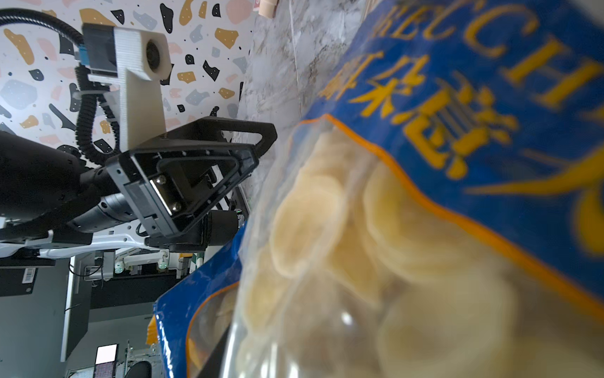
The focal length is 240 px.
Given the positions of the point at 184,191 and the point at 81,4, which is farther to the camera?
the point at 81,4

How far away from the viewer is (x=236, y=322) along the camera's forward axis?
65mm

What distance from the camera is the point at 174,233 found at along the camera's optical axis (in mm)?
174

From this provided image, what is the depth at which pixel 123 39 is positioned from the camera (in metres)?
0.158

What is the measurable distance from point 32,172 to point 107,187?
0.146 feet

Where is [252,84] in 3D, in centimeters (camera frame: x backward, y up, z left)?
(-49.5, 20.7, 10.5)

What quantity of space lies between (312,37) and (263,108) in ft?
0.538

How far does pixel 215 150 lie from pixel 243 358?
12.6 cm

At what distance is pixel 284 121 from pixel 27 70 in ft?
1.870

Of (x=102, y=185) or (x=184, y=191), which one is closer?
(x=184, y=191)

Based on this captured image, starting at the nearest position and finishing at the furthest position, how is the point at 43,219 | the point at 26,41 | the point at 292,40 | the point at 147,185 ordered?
the point at 147,185 < the point at 43,219 < the point at 292,40 < the point at 26,41

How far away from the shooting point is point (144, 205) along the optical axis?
0.169 meters

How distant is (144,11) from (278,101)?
0.395m

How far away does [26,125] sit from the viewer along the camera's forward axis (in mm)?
502

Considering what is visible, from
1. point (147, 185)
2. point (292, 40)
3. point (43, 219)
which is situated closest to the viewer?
point (147, 185)

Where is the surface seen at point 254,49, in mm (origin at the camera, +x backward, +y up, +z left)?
(-508, 284, 106)

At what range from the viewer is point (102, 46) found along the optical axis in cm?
15.9

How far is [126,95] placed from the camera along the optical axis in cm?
16.8

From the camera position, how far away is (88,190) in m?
0.194

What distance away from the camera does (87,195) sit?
19.4cm

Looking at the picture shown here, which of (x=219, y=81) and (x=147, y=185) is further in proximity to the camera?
(x=219, y=81)

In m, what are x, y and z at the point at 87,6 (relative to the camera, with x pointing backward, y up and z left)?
(-0.454, 0.343, 0.431)
